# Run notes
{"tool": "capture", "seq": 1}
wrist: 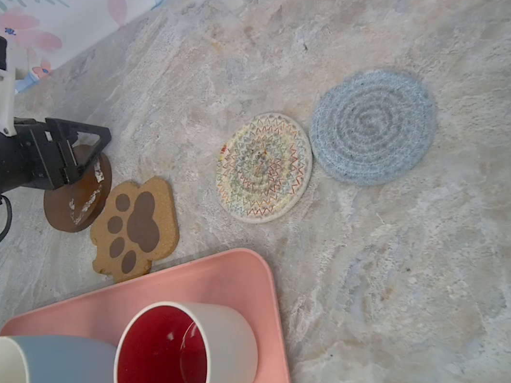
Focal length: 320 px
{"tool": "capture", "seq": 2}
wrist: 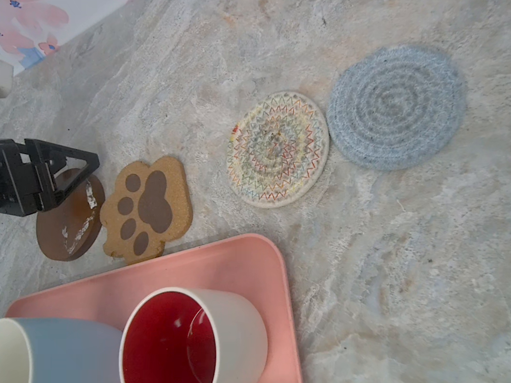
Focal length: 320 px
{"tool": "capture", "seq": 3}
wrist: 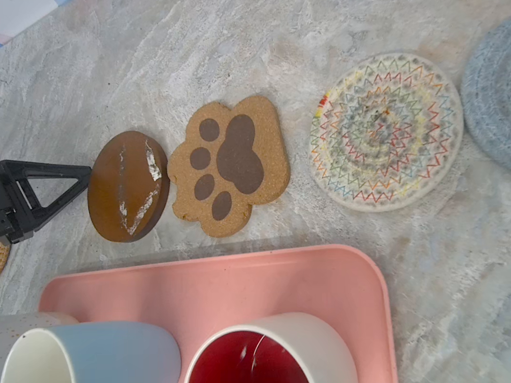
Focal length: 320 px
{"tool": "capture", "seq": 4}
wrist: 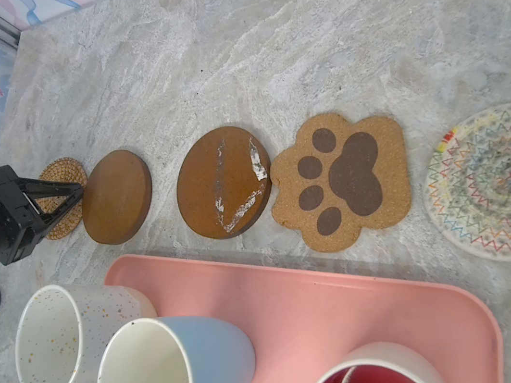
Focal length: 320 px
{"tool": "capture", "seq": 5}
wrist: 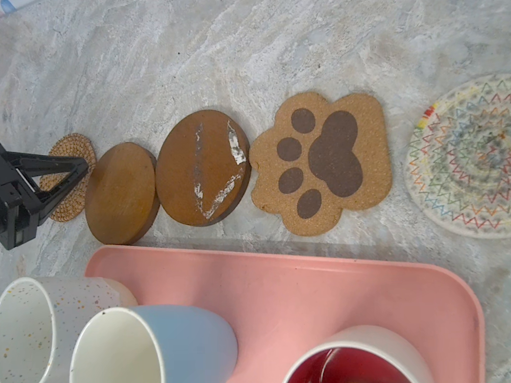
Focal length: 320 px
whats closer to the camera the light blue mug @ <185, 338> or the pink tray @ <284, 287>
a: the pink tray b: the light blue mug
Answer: b
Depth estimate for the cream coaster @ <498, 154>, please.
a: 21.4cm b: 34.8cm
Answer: a
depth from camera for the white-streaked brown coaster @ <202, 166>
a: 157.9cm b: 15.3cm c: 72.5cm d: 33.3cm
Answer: d
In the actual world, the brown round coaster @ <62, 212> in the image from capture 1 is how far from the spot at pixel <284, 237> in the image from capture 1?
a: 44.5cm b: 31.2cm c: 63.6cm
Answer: b
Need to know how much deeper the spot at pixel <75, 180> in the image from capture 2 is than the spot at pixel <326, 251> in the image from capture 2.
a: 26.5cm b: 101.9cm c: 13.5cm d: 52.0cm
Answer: c
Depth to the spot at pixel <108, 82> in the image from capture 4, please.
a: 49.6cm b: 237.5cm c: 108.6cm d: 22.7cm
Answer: a
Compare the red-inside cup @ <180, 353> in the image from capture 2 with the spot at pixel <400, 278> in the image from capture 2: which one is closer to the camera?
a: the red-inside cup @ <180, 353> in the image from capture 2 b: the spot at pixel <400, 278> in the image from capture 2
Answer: b
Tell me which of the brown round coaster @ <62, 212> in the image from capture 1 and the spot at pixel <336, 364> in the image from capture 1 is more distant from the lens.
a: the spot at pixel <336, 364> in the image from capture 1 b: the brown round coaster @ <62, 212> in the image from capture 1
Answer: b
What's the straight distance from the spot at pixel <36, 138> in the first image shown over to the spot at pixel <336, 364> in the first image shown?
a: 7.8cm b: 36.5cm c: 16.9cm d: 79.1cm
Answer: b
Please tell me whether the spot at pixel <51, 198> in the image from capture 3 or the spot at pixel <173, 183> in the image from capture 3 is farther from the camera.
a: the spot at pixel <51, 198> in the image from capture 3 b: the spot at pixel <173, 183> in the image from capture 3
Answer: a
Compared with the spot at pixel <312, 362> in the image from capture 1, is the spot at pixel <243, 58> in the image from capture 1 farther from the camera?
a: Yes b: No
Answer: a
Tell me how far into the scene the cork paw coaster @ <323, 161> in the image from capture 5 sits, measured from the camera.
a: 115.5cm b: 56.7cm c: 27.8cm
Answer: c
